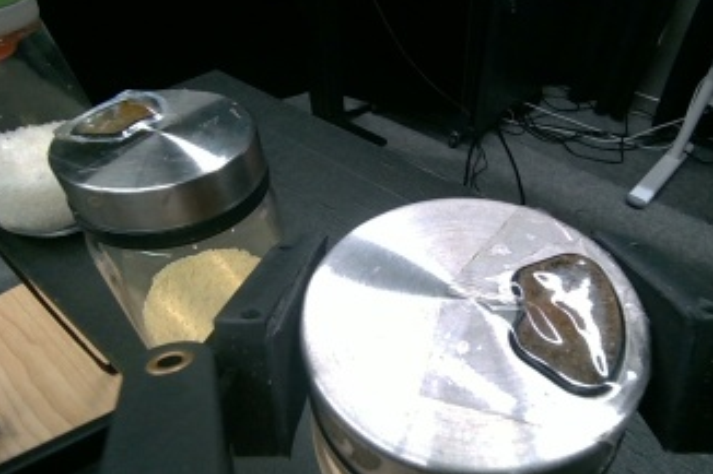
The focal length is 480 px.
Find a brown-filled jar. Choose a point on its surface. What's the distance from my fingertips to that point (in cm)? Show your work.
Where the fingertips would meet: at (452, 261), depth: about 11.2 cm
Brown-filled jar: at (477, 341), depth: about 7.1 cm
Forward = object depth - fingertip depth = 7.1 - 11.2 = -4.1 cm
Right of the fingertips: about 0.1 cm
Down from the fingertips: about 1.0 cm
Straight-line distance = sqrt(forward^2 + right^2 + down^2) = sqrt((-4.1)^2 + 0.1^2 + 1.0^2) = 4.2 cm
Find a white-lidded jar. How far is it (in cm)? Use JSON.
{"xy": [7, 136], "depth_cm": 20.3}
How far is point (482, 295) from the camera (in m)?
0.076
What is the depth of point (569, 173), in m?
1.719
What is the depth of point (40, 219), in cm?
22.4
